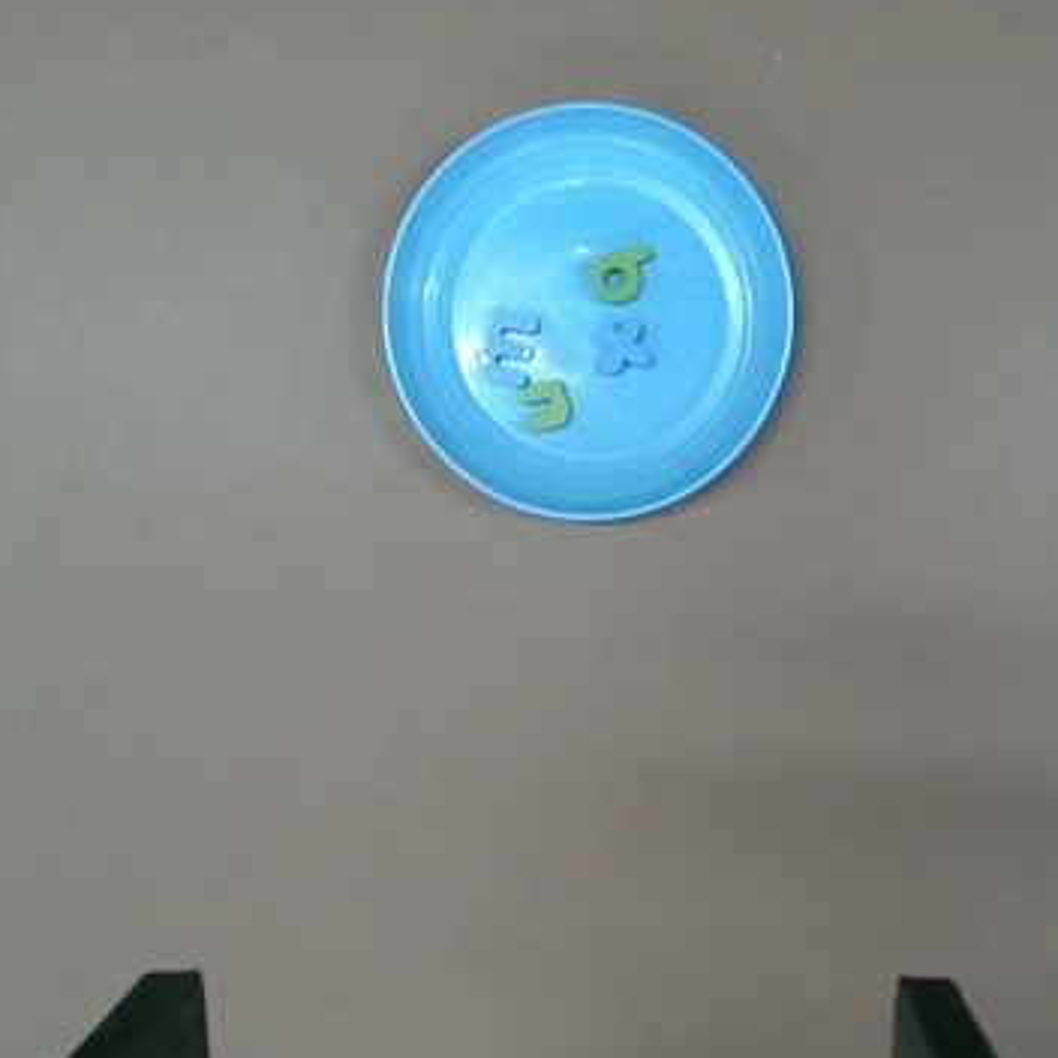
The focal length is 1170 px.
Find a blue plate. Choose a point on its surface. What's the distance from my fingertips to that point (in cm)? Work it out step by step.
Where the fingertips would meet: pixel (549, 1042), depth: about 16.4 cm
Blue plate: pixel (590, 281), depth: about 57.8 cm
Ahead = object depth - fingertip depth = 57.8 - 16.4 = 41.4 cm
Right of the fingertips: about -0.6 cm
Down from the fingertips: about -22.2 cm
Straight-line distance = sqrt(ahead^2 + right^2 + down^2) = sqrt(41.4^2 + (-0.6)^2 + (-22.2)^2) = 47.0 cm
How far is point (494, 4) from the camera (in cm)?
57.0
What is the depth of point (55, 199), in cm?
57.6
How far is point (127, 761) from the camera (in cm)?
60.7
